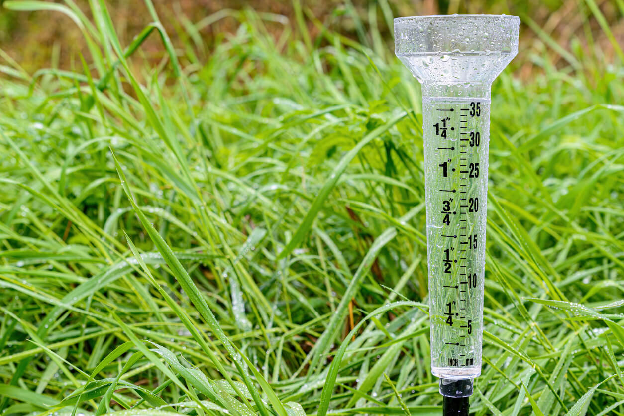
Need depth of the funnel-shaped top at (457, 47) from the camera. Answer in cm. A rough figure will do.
approximately 52 centimeters
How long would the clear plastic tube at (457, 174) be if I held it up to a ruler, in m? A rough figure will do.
approximately 0.25 meters
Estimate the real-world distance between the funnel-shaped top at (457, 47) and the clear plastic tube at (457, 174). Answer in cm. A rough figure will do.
approximately 9 centimeters
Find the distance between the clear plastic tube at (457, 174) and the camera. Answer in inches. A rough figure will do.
approximately 22 inches
